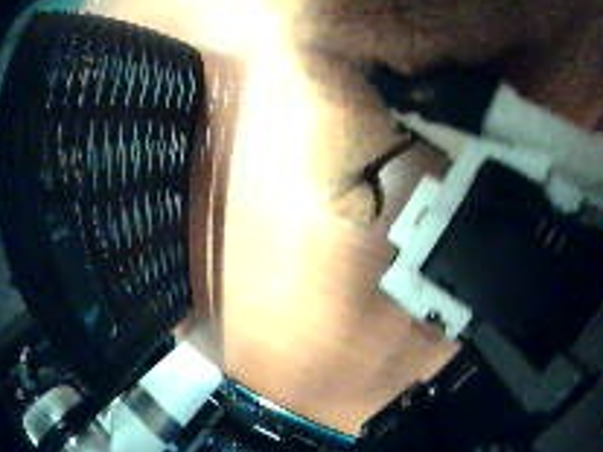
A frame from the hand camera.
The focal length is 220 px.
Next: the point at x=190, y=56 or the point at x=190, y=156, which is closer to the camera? point at x=190, y=56
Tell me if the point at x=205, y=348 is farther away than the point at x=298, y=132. yep
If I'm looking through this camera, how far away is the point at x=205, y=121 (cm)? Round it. 15
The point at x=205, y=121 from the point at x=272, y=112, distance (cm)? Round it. 6
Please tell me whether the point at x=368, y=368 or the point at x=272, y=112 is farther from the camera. point at x=368, y=368
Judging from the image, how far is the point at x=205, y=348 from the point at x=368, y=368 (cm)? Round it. 22
